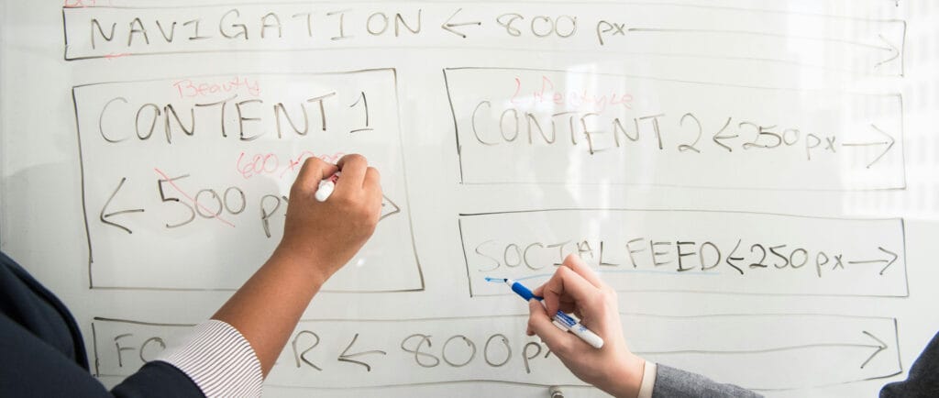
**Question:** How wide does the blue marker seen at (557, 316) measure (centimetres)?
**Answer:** That'd be about 1.0 cm.

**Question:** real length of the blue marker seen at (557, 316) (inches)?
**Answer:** 5.1 in, roughly.

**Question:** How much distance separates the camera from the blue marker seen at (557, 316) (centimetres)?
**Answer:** The depth is 60.4 cm.

